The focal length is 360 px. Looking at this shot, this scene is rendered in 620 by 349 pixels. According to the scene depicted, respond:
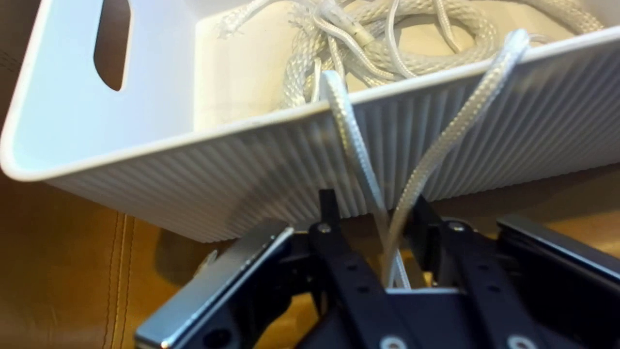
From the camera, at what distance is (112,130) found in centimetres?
22.4

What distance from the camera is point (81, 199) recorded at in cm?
26.0

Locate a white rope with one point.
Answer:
[451,131]

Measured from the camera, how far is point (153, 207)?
190 millimetres

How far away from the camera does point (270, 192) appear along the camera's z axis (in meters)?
0.191

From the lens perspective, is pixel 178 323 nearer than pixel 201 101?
Yes

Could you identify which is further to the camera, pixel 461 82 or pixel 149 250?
pixel 149 250

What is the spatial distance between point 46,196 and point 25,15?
145mm

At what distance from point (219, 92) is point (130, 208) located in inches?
7.56

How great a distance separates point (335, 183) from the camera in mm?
192

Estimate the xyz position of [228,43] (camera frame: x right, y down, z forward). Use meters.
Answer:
(-0.086, -0.139, 0.378)

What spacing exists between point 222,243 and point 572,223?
24.7cm

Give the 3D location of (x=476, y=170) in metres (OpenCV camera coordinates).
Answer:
(0.101, -0.003, 0.215)

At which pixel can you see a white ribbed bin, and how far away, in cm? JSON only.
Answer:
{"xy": [193, 189], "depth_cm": 17.7}

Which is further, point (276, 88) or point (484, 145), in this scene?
point (276, 88)

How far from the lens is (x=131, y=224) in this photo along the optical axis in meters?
0.281

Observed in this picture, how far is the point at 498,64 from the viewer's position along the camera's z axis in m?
0.120

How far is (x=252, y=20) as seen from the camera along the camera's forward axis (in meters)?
0.387

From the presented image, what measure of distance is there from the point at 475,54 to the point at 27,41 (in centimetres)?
35.7
